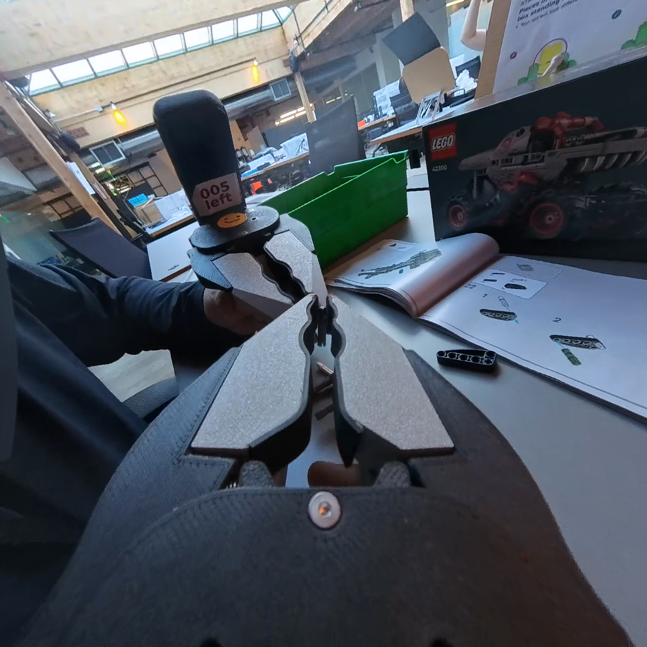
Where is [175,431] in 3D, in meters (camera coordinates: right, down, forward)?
(-0.037, 0.027, 0.068)

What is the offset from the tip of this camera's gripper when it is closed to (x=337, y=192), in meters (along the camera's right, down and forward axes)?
(0.021, -0.177, 0.244)

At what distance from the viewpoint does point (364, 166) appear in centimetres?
53.0

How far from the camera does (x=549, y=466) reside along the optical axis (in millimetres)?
140

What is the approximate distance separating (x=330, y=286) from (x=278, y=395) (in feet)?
1.043

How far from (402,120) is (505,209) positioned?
4711 mm

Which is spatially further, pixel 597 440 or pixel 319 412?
pixel 319 412

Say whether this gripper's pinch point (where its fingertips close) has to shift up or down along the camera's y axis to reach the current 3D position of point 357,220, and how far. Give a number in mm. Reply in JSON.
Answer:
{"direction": "up", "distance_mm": 153}

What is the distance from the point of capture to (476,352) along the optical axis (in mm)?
205

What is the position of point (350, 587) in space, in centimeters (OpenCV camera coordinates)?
(0.4, 4.0, 4.1)

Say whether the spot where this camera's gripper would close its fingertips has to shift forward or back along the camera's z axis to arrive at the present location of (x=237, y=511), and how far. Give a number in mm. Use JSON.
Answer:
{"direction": "back", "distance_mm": 103}

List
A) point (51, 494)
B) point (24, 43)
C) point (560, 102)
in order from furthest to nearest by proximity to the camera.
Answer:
1. point (24, 43)
2. point (560, 102)
3. point (51, 494)

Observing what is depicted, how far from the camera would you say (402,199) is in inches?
18.63

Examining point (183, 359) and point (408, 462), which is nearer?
point (408, 462)

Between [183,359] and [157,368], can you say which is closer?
[183,359]

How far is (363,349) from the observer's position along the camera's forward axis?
3.78 inches

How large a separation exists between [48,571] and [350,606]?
0.736 feet

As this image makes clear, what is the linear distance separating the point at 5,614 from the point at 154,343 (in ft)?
0.857

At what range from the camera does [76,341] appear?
0.306m

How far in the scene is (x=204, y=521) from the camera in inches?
1.89

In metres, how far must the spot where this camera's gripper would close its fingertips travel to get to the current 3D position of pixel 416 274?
0.161

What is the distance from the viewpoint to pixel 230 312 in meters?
0.251

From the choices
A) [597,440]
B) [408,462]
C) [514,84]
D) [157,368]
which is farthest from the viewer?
[157,368]

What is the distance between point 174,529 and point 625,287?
1.022 ft

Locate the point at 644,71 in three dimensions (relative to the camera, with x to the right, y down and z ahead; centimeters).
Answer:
(20.2, -15.8, 17.1)

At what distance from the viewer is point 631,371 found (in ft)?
0.526

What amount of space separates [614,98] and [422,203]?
0.347m
